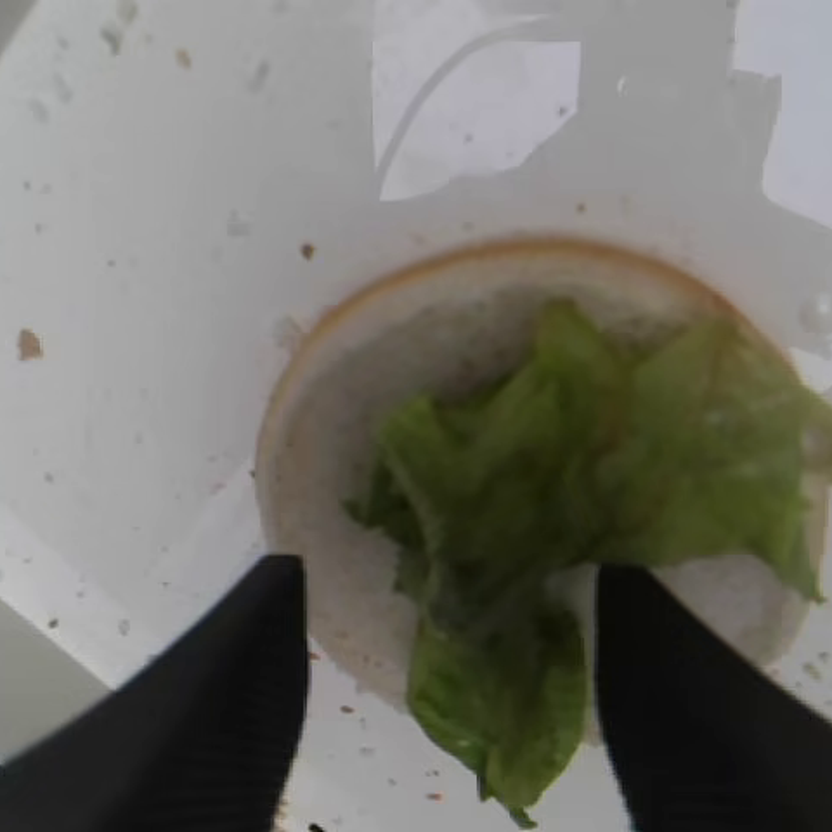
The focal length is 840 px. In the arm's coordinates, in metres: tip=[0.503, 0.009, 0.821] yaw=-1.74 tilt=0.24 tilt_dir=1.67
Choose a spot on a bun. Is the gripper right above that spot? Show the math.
Bun: pixel (330, 449)
Spot straight below the gripper: (452, 623)
Offset right in the picture: about -0.027 m
Offset up in the picture: about 0.011 m
Picture right, in the arm's axes = (cos(yaw), sin(yaw)) = (cos(-1.74), sin(-1.74)) = (-0.168, -0.986)
Picture up, in the arm's axes = (-sin(yaw), cos(yaw)) = (0.986, -0.168)
Move = offset right * picture right + offset up * picture up = -0.027 * (-0.168, -0.986) + 0.011 * (0.986, -0.168) = (0.015, 0.025) m
Target = tip + move = (0.503, 0.009) + (0.015, 0.025) = (0.518, 0.034) m
Length of the move = sqrt(0.015^2 + 0.025^2) = 0.029 m
Lined up (within 0.02 m)? 0.029 >= 0.02, so no
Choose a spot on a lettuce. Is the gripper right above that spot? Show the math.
Lettuce: pixel (590, 505)
Spot straight below the gripper: (452, 623)
Offset right in the picture: about 0.018 m
Offset up in the picture: about 0.020 m
Picture right, in the arm's axes = (cos(yaw), sin(yaw)) = (cos(-1.74), sin(-1.74)) = (-0.168, -0.986)
Picture up, in the arm's axes = (-sin(yaw), cos(yaw)) = (0.986, -0.168)
Move = offset right * picture right + offset up * picture up = 0.018 * (-0.168, -0.986) + 0.020 * (0.986, -0.168) = (0.017, -0.021) m
Target = tip + move = (0.503, 0.009) + (0.017, -0.021) = (0.520, -0.012) m
Length of the move = sqrt(0.017^2 + (-0.021)^2) = 0.027 m
Lined up (within 0.02 m)? 0.027 >= 0.02, so no
